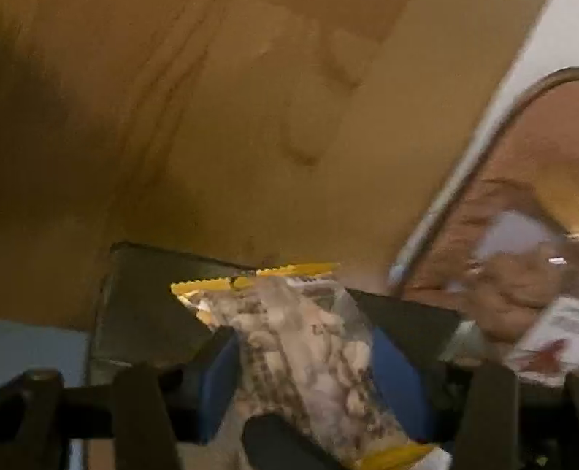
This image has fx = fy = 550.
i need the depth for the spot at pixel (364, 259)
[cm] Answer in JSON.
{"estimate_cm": 38.4}

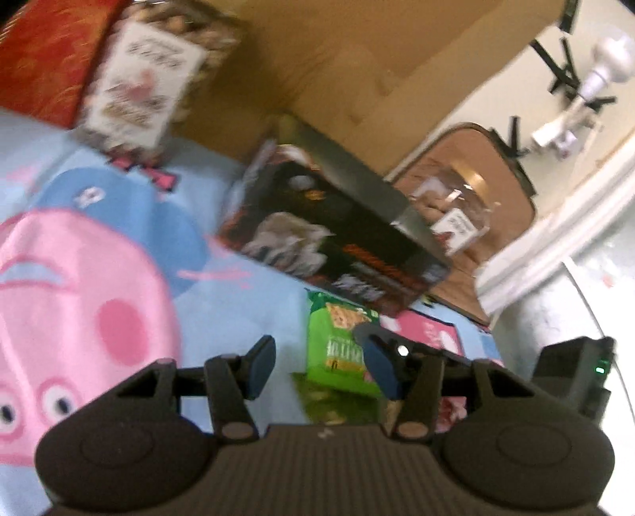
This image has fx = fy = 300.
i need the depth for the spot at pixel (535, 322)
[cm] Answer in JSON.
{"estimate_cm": 53.2}

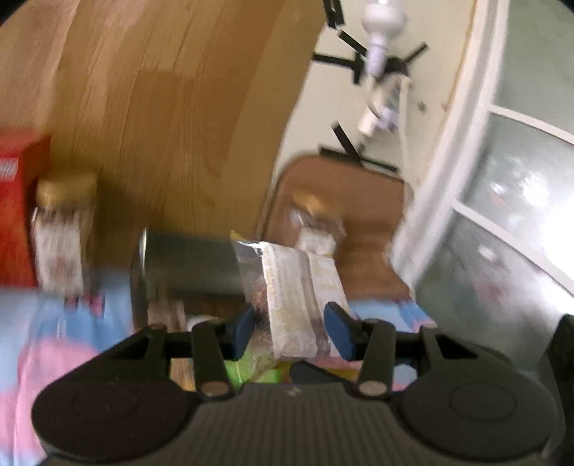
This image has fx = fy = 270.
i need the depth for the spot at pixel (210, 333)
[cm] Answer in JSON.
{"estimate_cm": 9.0}

